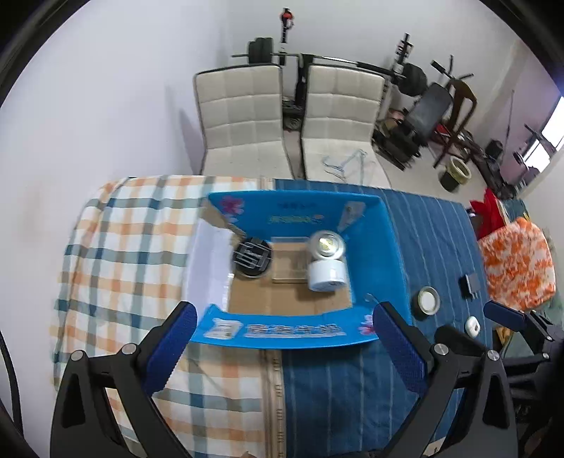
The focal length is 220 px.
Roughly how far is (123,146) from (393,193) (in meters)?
0.88

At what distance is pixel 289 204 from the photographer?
0.39 meters

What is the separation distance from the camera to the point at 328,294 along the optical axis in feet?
1.30

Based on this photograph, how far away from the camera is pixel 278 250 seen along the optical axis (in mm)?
434

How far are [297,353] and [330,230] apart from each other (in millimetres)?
248

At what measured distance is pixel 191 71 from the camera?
86.4cm

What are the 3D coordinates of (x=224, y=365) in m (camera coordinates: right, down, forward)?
(-0.107, 0.229, 0.332)

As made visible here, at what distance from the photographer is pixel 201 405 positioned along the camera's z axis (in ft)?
0.95

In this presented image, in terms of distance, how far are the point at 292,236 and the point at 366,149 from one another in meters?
0.88

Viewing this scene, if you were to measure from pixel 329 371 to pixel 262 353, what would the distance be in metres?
0.13

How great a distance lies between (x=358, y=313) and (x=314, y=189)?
1.003 feet

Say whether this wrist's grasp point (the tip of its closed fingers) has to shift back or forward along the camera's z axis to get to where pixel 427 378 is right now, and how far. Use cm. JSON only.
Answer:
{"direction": "back", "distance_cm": 7.8}

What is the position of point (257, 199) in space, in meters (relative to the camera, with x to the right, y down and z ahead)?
(-0.047, -0.071, 0.377)

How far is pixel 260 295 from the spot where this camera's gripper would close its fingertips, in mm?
275

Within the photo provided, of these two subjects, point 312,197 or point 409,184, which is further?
point 409,184

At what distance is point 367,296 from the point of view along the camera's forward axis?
0.36 metres

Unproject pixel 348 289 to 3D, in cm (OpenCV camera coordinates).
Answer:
(12.8, 9.8, 40.1)

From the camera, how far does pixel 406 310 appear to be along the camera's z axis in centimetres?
28.1

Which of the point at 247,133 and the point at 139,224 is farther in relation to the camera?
the point at 247,133

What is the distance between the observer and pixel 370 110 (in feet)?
2.95

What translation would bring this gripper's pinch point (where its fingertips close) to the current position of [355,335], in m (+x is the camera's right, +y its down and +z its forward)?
(0.107, 0.107, 0.151)

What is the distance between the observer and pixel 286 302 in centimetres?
38.9

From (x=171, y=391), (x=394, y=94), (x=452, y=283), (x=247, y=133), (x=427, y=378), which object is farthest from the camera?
(x=394, y=94)

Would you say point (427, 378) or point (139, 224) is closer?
point (427, 378)

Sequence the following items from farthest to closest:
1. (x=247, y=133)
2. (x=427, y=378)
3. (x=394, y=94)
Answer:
(x=394, y=94) → (x=247, y=133) → (x=427, y=378)

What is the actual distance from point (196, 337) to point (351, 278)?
30.1 cm

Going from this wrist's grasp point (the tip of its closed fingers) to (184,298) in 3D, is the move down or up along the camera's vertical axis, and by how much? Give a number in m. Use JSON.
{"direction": "down", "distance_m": 0.052}
